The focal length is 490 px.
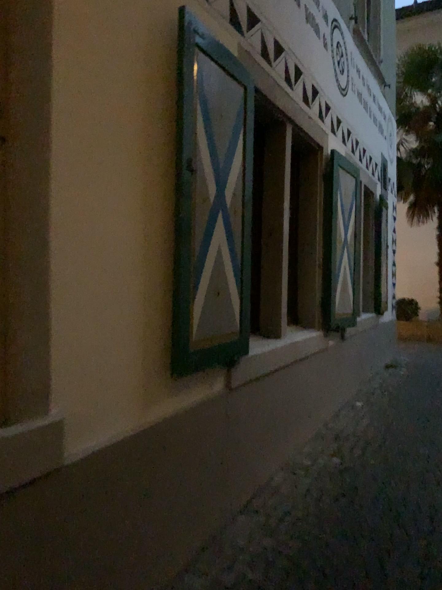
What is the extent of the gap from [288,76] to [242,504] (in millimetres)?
2700

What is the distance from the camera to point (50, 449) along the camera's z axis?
58.9 inches

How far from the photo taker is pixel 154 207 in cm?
201

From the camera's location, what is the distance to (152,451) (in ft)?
6.53

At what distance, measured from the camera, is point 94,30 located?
5.44 ft

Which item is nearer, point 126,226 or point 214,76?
point 126,226

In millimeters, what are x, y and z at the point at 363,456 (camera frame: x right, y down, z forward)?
(1034, 1206, 3527)

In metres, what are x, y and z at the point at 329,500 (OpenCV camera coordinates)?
(0.63, 1.22, 2.84)

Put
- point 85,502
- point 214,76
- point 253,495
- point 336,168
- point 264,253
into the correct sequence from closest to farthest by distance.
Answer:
point 85,502
point 214,76
point 253,495
point 264,253
point 336,168

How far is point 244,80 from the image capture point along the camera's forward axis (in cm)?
259

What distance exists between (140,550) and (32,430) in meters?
0.82

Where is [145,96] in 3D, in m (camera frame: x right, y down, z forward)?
(-0.29, -0.75, 1.93)

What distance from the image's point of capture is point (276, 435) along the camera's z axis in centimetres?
321

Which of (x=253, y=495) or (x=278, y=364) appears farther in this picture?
(x=278, y=364)

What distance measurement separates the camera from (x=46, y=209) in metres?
1.49

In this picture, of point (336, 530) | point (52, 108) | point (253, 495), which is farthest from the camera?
point (253, 495)

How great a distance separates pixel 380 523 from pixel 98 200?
220 cm

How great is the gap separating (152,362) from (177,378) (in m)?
0.22

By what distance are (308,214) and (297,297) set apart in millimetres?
726

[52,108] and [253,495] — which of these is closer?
[52,108]

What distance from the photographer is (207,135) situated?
7.43ft

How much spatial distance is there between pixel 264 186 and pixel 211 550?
91.1 inches

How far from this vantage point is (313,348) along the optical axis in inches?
151
